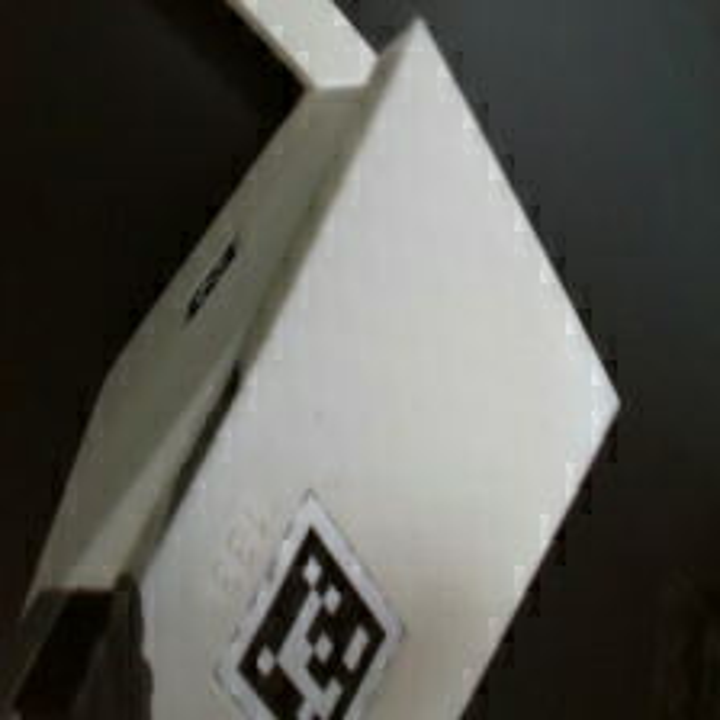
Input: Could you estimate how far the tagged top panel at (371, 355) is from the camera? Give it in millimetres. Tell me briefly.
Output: Approximately 91 millimetres.
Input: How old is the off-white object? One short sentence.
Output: I can't tell its age from a photo.
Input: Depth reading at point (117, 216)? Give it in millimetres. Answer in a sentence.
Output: The depth is 230 millimetres.
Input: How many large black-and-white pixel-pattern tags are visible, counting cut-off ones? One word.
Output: One
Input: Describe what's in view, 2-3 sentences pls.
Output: An off-white, boxy object with flat panels fills most of the frame against a dark, plain background. Its large face has a black-and-white square-patterned tag near the bottom of the image, with faint raised digits beside it, and a small dark label sits on the narrower side. A dark piece, possibly part of the gripper, shows at the lower left.
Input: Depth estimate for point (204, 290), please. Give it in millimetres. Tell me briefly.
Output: Depth: 172 millimetres.
